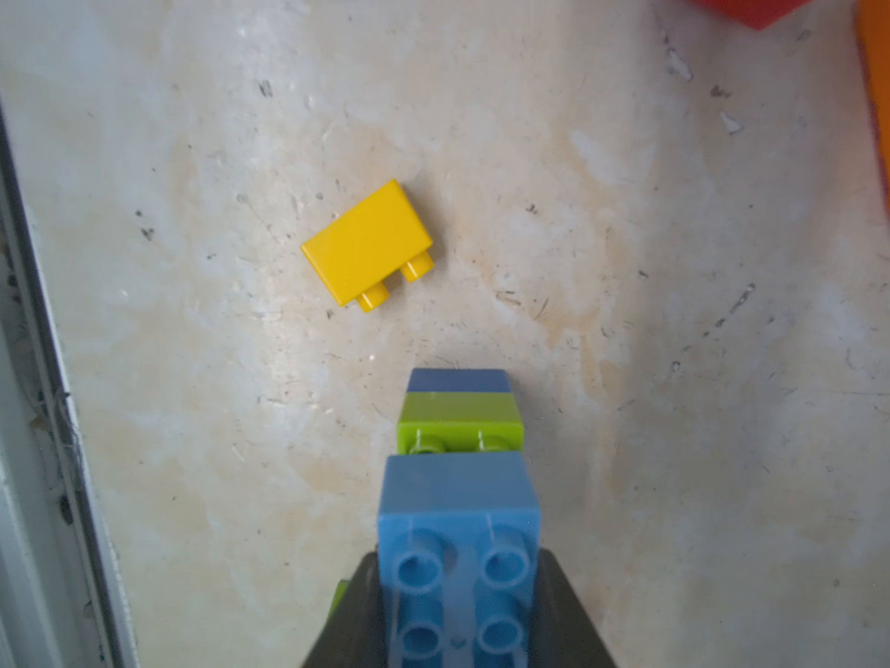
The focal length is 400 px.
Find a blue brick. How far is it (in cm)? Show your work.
Position in the image: (459, 516)
Edges: (379, 562), (536, 558)
Size in pixels = √((536 - 379)² + (562 - 558)²) = 157 px
Actual size ≈ 3.1 cm
Depth = focal length × actual size / size in pixels = 400 × 3.1 / 157 = 7.9 cm
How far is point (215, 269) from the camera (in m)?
0.126
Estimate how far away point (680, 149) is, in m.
0.119
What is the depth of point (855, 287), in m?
0.129
